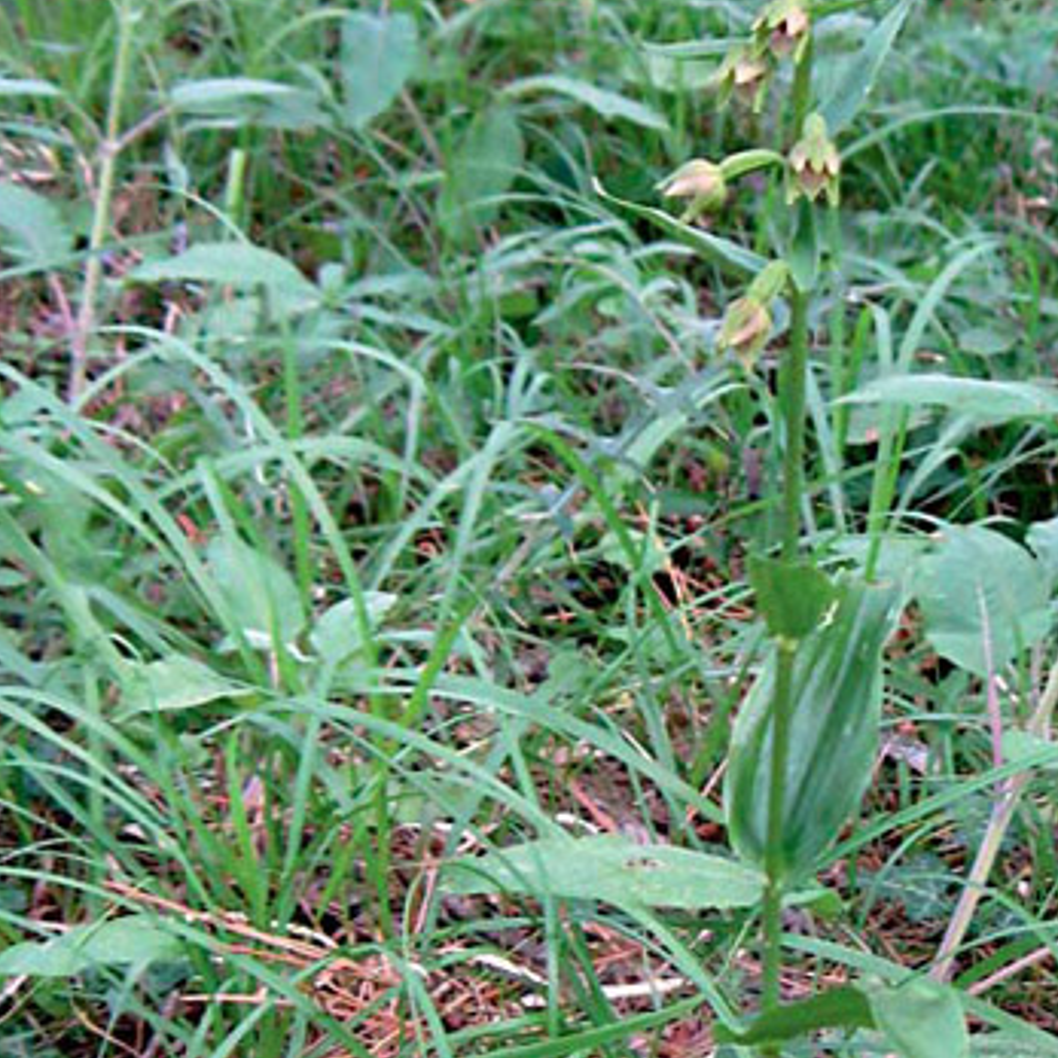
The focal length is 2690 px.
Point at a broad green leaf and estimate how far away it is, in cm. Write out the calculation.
Location: (611, 873)
Edge pixels: (446, 864), (760, 882)
Apparent size = sqrt((760 - 446)**2 + (882 - 864)**2) = 315 px
Physical size ~ 7.3 cm
Depth = focal length * physical size / apparent size = 2690 * 7.3 / 315 = 62.3 cm
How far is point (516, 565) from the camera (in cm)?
93.3
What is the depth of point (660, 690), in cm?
88.0
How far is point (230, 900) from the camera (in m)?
0.80
